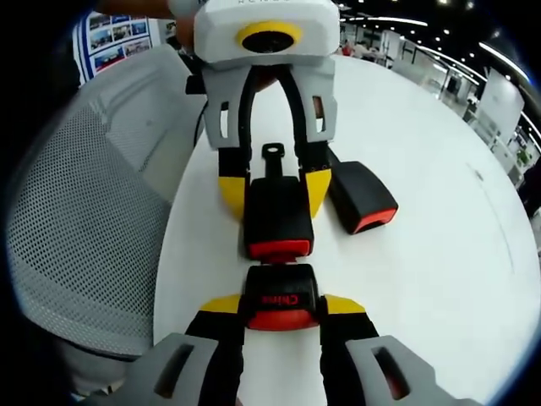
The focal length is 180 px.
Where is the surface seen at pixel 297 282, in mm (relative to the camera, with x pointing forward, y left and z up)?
(112, -14, -48)

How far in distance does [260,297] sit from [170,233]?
0.120 metres

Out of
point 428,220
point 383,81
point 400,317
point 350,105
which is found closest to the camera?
point 400,317

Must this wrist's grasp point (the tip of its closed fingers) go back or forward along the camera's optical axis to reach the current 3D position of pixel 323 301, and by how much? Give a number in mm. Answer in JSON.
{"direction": "back", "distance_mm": 27}

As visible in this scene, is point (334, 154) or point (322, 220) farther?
point (334, 154)

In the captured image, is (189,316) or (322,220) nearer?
(189,316)

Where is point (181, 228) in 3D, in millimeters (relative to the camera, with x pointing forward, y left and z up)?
(166, 97, -20)

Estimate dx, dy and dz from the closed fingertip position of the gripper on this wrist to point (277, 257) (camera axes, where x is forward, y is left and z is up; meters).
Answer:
(0.009, 0.003, 0.025)

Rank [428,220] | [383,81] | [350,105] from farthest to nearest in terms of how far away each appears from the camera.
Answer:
[383,81]
[350,105]
[428,220]

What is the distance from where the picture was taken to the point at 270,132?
25.3cm

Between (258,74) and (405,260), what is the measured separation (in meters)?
0.213

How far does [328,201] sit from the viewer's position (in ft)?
0.588

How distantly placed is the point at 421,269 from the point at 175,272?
24.3cm

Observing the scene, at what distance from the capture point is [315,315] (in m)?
0.100

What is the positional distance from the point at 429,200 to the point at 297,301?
224 millimetres

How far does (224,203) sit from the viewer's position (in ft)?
0.597

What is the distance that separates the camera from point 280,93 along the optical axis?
0.352 metres

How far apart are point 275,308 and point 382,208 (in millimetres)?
119

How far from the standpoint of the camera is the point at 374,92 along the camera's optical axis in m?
0.407

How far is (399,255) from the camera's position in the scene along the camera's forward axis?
0.144 meters

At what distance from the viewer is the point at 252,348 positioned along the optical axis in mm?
107

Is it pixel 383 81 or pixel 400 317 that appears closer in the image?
pixel 400 317

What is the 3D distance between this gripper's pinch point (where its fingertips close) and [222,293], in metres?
0.049

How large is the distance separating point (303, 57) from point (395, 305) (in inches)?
8.42

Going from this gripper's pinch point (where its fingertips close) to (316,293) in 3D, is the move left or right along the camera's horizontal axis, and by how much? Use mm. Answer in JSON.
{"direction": "right", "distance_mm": 23}

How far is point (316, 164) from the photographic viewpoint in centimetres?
14.1

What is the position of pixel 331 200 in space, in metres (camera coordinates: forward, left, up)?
(0.180, -0.058, 0.009)
